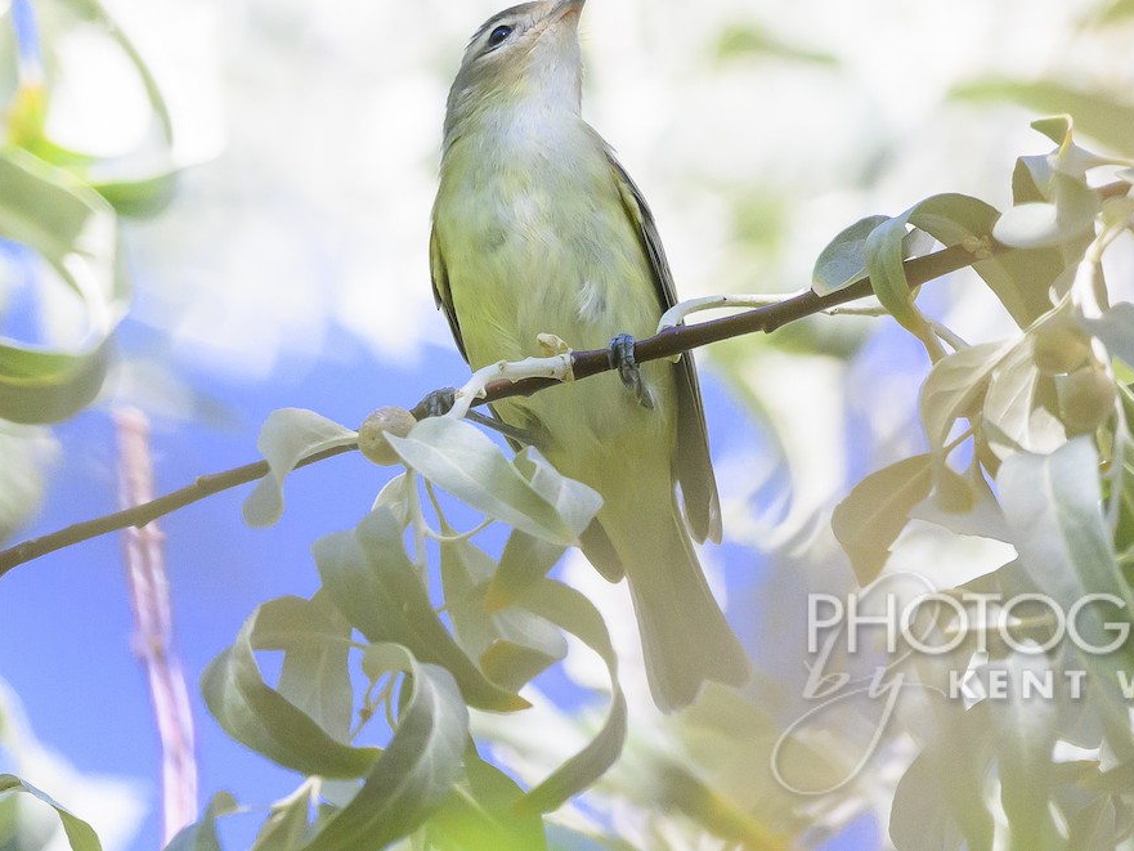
From this vantage point, how far off is the warbling vireo? No need to be exact.
25 centimeters
